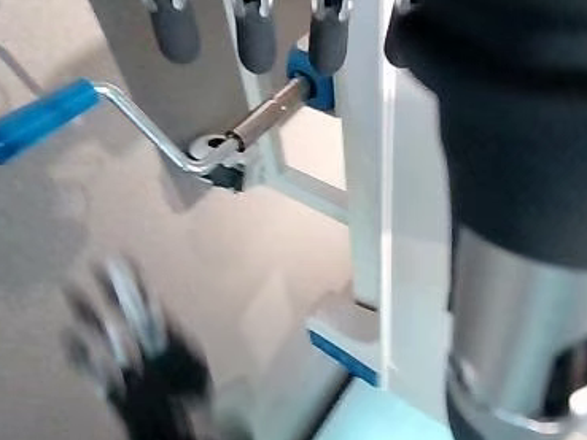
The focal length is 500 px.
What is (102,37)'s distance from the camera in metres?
0.701

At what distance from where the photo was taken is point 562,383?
0.090 metres

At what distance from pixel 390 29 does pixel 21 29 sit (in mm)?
685

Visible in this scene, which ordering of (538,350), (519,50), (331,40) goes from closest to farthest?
(519,50), (538,350), (331,40)

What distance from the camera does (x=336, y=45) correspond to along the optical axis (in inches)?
7.45

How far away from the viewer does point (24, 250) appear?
2.440 feet

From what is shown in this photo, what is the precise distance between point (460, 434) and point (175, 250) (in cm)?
89.8

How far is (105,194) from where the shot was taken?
31.84 inches

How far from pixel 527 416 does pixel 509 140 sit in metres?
0.067

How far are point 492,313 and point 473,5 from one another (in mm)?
51

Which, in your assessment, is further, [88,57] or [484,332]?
[88,57]

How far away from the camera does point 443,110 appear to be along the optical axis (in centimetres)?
6.7

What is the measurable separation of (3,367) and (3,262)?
0.187 m

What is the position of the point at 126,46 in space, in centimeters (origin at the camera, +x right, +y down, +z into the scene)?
(-24.0, -24.9, 73.3)

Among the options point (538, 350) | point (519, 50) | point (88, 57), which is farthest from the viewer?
point (88, 57)

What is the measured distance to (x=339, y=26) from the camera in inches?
7.26

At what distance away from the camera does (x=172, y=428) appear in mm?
326

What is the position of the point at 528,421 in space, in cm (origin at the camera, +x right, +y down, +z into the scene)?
(4.9, 4.2, 10.1)

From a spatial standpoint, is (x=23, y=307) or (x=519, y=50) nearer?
(x=519, y=50)

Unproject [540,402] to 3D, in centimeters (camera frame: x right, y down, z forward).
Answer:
(4.8, 3.6, 9.5)

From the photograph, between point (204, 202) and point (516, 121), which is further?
point (204, 202)

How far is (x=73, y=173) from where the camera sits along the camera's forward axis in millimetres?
753

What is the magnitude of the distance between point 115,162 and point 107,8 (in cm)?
22.5
